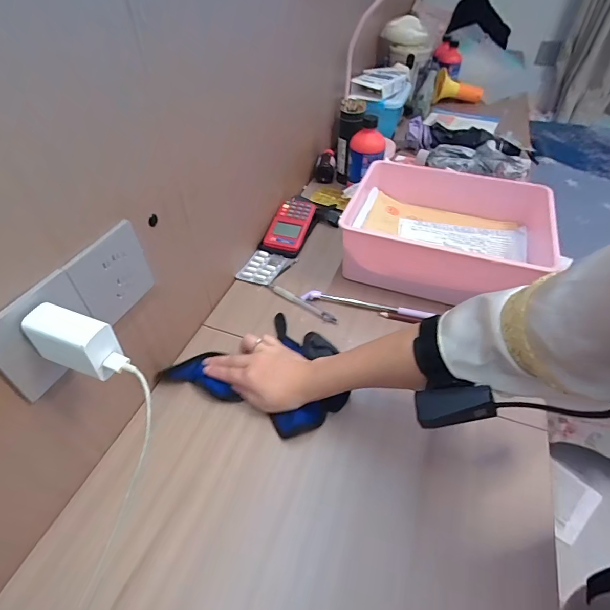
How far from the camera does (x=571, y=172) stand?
127.3cm

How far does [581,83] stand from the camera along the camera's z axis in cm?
191.9

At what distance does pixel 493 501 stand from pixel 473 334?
0.631 ft

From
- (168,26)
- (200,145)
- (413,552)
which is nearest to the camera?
(413,552)

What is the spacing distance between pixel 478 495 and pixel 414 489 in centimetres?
6.6

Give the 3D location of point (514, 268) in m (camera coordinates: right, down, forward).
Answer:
(0.282, -0.049, 0.508)

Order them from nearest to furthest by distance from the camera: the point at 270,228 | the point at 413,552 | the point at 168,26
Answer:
the point at 413,552, the point at 270,228, the point at 168,26

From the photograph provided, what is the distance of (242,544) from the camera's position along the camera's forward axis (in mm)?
365

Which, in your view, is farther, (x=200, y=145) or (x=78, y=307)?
(x=200, y=145)

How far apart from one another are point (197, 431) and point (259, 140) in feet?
2.907

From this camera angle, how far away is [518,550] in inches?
14.26

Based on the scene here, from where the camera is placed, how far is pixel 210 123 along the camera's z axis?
98.8 centimetres

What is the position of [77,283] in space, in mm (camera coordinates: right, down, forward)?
(-209, -19, 345)

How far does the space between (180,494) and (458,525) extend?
0.287m

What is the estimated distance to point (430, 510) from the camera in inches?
15.58

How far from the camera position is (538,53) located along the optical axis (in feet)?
6.123

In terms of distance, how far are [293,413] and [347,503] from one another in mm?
115

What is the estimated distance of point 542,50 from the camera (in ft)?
6.048

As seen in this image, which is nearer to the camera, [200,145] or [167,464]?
[167,464]

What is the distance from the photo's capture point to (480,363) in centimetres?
34.4

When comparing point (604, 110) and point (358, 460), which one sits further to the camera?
point (604, 110)

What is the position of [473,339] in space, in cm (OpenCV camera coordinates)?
(15.4, 3.1, 34.3)

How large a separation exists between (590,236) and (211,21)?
1.149 m
